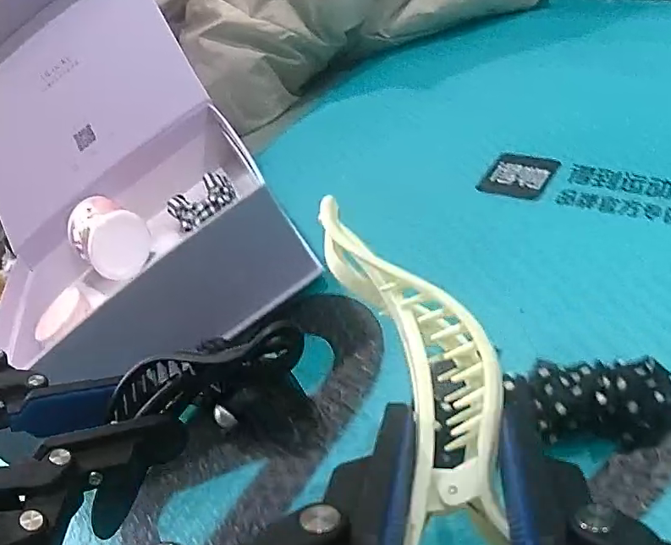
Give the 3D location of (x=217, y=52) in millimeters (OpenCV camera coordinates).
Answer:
(-120, -206, 460)

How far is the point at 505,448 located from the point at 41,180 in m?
0.451

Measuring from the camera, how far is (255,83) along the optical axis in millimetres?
473

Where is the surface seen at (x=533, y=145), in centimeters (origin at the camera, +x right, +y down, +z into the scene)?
(11.6, -7.7, 28.9)

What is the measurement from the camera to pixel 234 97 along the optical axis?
47.6 cm

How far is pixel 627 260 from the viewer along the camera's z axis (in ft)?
0.667

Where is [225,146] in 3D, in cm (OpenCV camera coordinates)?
(-9.8, -10.7, 43.8)

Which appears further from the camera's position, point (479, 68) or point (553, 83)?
point (479, 68)

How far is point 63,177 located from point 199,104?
0.450ft

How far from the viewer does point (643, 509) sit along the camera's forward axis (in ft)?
0.435

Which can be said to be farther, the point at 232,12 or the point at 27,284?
the point at 232,12

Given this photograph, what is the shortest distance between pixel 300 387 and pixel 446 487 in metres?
0.128

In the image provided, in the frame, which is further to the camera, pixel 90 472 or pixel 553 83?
pixel 553 83

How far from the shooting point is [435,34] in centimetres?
48.7

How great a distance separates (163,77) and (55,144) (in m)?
0.116

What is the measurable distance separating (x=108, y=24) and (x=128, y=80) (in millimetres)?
73

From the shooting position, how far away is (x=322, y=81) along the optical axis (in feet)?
1.667

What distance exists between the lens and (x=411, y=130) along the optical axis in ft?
1.172

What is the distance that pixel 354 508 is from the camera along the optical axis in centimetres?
8.5

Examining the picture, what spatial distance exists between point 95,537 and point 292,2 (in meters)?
0.446

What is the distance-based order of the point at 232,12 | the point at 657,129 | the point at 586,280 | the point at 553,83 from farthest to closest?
the point at 232,12, the point at 553,83, the point at 657,129, the point at 586,280

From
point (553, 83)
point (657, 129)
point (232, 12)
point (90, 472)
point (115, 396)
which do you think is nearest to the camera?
point (90, 472)

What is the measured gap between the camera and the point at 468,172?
0.969 ft
